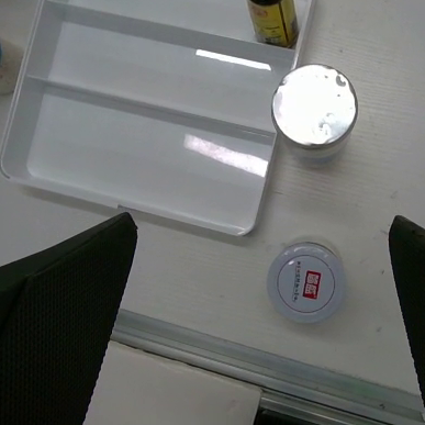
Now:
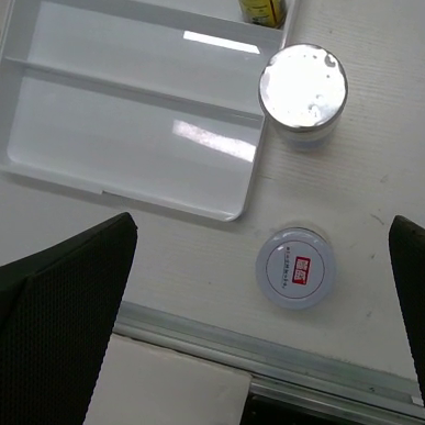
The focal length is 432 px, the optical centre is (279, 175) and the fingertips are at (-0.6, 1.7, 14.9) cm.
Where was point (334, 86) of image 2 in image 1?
[344, 104]
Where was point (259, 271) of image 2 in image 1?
[270, 285]
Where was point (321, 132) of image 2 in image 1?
[331, 149]
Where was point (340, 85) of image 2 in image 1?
[351, 103]
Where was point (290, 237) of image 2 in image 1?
[301, 252]
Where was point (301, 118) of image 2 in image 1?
[312, 135]
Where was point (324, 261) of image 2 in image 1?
[334, 276]
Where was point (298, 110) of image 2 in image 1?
[309, 128]
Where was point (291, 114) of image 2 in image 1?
[302, 132]
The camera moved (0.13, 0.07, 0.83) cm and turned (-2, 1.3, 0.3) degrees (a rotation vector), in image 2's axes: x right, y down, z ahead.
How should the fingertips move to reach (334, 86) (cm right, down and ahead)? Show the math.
In image 1: (344, 104)
Lens distortion: small
Corrected for the turn = (344, 104) rotated by (2, -1.3, -0.3) degrees = (334, 88)
Shift in y = 88 − 86 = 2 px, too small to triangulate
Depth by eye ≈ 27.7 cm
Right of the camera = (x − centre x) × depth ÷ focal length = (334 − 279) × 27.7 ÷ 432 = 3.5 cm
Down from the camera = (y − centre y) × depth ÷ focal length = (86 − 175) × 27.7 ÷ 432 = -5.7 cm
Offset = (right, down, depth) − fingertips = (3.5, -5.7, 27.7) − (-0.6, 1.7, 14.9) = (4.1, -7.4, 12.8) cm
Is that point where the fingertips would close? no
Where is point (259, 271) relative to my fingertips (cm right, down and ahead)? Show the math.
In image 1: (270, 285)
Lens distortion: small
Corrected for the turn = (270, 285) rotated by (2, -1.3, -0.3) degrees = (261, 269)
Shift in x = 261 − 259 = 2 px, too small to triangulate
Depth by eye ≈ 33.2 cm
Right of the camera = (x − centre x) × depth ÷ focal length = (259 − 279) × 33.2 ÷ 432 = -1.5 cm
Down from the camera = (y − centre y) × depth ÷ focal length = (271 − 175) × 33.2 ÷ 432 = 7.4 cm
Offset = (right, down, depth) − fingertips = (-1.5, 7.4, 33.2) − (-0.6, 1.7, 14.9) = (-0.9, 5.7, 18.3) cm
Is that point where the fingertips would close? no
